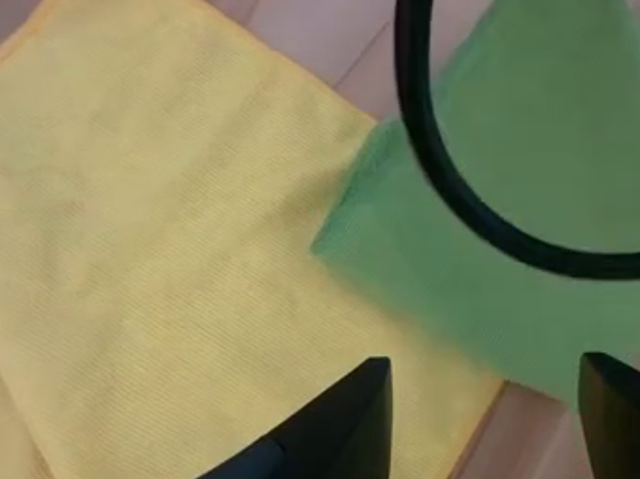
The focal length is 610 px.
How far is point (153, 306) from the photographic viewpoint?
0.30 m

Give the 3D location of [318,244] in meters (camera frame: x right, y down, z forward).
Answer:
(0.000, 0.002, 0.298)

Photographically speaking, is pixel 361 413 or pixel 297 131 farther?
pixel 297 131

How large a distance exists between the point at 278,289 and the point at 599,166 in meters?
0.17

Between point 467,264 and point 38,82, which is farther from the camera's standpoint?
point 38,82

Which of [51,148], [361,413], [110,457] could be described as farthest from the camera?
[51,148]

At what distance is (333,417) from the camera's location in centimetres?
7.8

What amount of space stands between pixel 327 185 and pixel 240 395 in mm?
109

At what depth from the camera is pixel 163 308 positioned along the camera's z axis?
0.977 ft

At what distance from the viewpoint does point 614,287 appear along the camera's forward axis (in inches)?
11.50

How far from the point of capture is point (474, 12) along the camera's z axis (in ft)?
1.10

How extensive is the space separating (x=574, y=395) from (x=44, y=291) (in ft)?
0.84

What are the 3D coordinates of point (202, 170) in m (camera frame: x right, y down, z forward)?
(-0.055, -0.033, 0.313)

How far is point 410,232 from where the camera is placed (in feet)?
0.95

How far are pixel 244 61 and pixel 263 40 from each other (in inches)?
0.61

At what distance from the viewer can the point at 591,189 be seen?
0.30 meters

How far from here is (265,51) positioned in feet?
1.08

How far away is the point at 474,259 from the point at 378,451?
0.21 metres

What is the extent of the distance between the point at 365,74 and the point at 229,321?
0.473 ft

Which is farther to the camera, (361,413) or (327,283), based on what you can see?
(327,283)

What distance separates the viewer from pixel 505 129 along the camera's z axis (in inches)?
11.59

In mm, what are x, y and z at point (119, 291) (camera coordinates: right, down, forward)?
(-90, 24, 300)

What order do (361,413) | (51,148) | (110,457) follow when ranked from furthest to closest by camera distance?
(51,148)
(110,457)
(361,413)
